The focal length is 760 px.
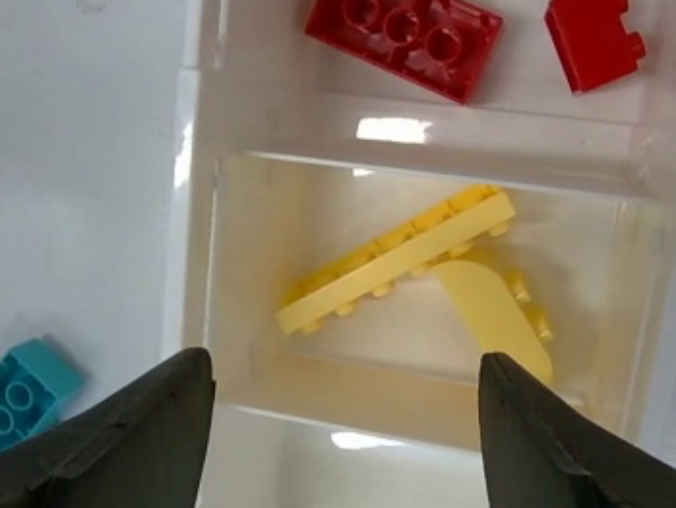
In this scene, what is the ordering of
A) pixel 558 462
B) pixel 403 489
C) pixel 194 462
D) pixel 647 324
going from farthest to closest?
pixel 403 489
pixel 647 324
pixel 194 462
pixel 558 462

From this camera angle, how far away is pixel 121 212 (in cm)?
33.1

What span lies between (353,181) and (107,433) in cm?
20.7

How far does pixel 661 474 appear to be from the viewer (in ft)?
0.28

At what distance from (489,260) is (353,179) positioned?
6.5cm

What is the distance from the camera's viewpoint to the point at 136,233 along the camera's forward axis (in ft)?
1.09

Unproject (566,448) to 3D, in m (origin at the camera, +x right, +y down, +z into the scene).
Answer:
(0.028, 0.024, 0.092)

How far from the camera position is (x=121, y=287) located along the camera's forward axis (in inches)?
13.27

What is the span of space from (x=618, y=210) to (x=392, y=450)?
133 millimetres

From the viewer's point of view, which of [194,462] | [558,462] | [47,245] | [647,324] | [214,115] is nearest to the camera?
[558,462]

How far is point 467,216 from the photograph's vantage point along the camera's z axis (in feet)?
0.84

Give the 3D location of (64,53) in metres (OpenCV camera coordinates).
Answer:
(-0.115, -0.084, 0.327)

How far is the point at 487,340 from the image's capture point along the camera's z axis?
10.33 inches

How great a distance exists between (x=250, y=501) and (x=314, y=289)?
3.54 inches

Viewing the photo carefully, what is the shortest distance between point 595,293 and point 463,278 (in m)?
0.06

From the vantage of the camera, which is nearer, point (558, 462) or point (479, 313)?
point (558, 462)

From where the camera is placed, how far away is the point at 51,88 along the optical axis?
331 mm

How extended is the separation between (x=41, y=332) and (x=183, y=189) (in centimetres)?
16.7

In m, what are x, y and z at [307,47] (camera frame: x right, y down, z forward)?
(-0.011, -0.077, 0.288)

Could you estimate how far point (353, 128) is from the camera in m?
0.30

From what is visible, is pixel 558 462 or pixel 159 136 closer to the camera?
pixel 558 462

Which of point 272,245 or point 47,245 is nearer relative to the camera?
point 272,245

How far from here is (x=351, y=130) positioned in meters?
0.30
